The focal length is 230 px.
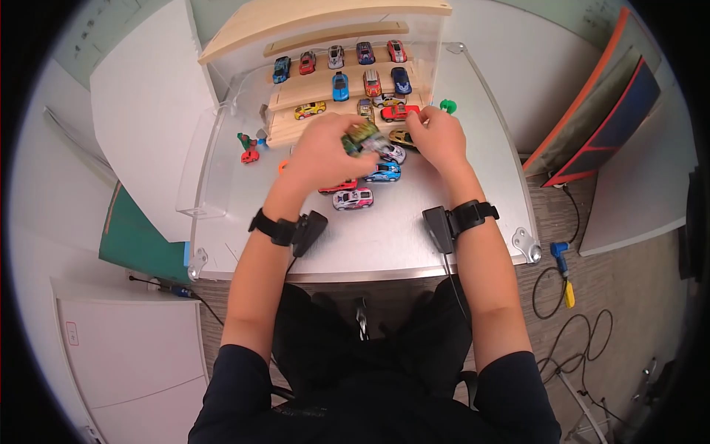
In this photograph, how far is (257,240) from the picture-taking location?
0.275 meters

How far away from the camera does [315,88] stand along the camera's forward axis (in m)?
0.400

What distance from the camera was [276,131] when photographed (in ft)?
1.394

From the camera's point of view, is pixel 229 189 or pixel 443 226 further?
pixel 229 189

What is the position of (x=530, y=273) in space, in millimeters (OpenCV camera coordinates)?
(939, 271, 936)

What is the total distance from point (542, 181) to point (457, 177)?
1.262 metres

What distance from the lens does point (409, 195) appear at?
368 mm

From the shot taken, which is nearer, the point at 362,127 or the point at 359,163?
the point at 359,163

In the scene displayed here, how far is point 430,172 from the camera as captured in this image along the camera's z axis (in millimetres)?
378

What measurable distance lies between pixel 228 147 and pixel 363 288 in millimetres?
807

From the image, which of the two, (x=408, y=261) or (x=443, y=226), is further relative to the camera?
(x=408, y=261)

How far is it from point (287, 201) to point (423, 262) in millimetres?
220

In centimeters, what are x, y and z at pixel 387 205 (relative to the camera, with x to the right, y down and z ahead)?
(5.1, -2.8, 36.9)

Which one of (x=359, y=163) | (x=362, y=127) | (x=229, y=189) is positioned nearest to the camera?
(x=359, y=163)

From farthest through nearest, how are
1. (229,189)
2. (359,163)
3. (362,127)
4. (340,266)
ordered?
(229,189) > (340,266) > (362,127) > (359,163)

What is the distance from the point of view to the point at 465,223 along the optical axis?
29.2cm

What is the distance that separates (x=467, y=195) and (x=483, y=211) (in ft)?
0.107

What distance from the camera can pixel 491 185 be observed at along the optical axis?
35.9 cm

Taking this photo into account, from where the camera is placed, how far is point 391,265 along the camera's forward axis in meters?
0.345

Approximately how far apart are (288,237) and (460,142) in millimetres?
281

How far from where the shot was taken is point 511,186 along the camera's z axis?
1.143 feet

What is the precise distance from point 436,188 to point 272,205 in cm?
26.6

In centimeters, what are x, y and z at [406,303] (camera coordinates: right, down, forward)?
(22.8, 36.5, 97.4)
